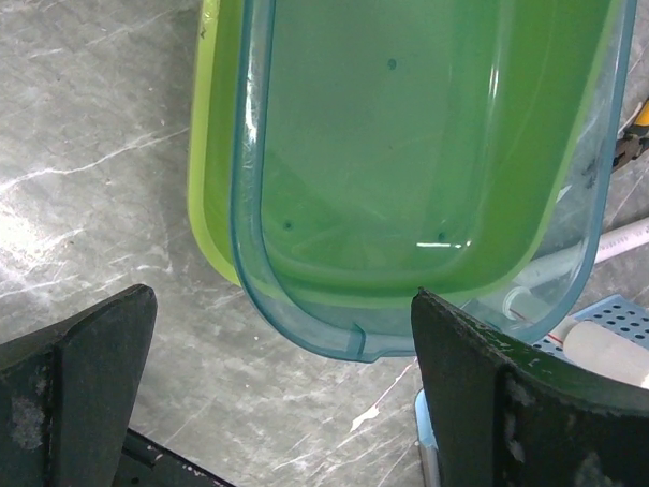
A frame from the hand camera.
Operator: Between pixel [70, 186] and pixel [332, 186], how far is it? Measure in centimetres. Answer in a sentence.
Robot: From pixel [332, 186] to pixel [70, 186] it is 18.0 cm.
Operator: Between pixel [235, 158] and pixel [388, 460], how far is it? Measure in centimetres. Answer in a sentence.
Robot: From pixel [388, 460] to pixel [235, 158] it is 39.9 cm.
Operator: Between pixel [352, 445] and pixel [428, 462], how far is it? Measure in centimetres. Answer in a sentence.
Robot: From pixel [428, 462] to pixel [352, 445] it is 10.6 cm.
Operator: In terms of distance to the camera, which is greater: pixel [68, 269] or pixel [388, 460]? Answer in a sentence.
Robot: Between pixel [68, 269] and pixel [388, 460], the more distant from the lens is pixel [388, 460].
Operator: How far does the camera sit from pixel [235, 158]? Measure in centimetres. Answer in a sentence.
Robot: The depth at pixel [235, 158] is 20.6 cm.
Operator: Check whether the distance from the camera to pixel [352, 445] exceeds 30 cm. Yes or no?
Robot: Yes
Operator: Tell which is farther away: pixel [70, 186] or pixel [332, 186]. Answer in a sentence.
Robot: Of pixel [70, 186] and pixel [332, 186], the one sitting further away is pixel [332, 186].
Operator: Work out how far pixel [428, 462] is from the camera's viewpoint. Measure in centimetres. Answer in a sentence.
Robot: Pixel [428, 462] is at a depth of 50.8 cm.
